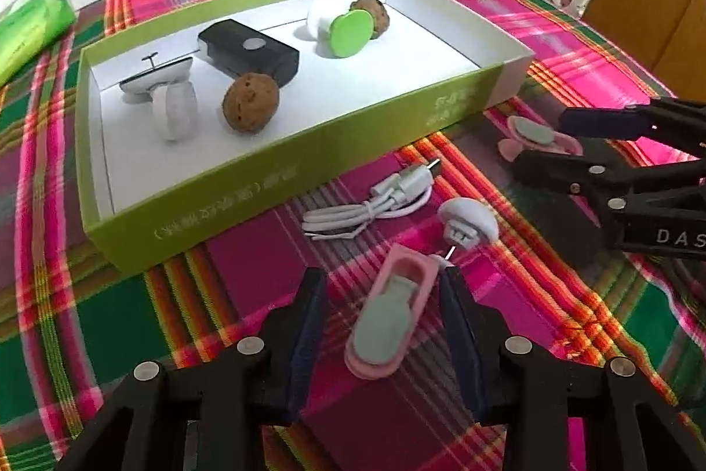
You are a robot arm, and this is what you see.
If a flashlight at the green disc at (x=353, y=34) were aimed straight at the black block at (x=247, y=53), which way across the photo would its beam point, right or left?
Left
If the black block at (x=247, y=53) were pushed directly away from the centre of the photo, which way would it move in the image, left or right?
Left
